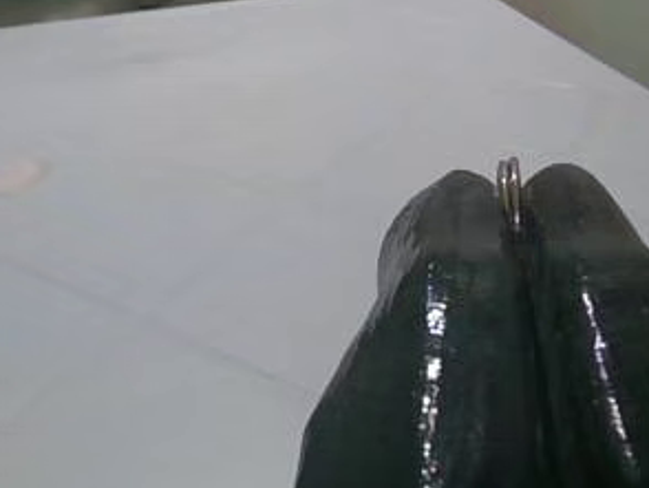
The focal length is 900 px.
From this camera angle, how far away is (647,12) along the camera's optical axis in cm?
87.2

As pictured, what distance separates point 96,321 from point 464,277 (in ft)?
1.028

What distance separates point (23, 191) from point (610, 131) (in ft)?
1.048

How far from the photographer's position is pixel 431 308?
7.0cm

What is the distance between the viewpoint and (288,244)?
0.411 meters

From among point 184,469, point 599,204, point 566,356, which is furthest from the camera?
point 184,469

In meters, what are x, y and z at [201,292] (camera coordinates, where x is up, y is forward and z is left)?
(-0.019, 0.380, 0.049)

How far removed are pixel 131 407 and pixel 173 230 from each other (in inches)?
5.17

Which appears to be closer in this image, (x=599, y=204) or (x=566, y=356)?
(x=566, y=356)

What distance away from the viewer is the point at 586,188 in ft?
0.299

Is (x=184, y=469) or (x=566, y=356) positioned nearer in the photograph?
(x=566, y=356)

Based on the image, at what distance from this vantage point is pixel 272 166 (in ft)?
1.611

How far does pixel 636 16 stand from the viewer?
89.3 cm

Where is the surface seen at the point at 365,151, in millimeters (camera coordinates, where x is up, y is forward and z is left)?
(52, 499, -23)

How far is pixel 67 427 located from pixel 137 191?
19.0cm

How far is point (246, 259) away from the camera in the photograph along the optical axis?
40.2 centimetres

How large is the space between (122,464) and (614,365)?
0.815 ft

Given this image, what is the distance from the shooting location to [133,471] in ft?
0.948

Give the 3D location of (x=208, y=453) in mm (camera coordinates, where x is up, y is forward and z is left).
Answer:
(-64, 292, 35)

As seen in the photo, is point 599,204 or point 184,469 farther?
point 184,469

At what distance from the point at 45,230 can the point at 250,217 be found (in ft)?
0.318

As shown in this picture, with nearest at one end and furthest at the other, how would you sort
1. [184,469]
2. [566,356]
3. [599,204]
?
[566,356] < [599,204] < [184,469]

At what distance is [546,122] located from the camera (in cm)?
51.7
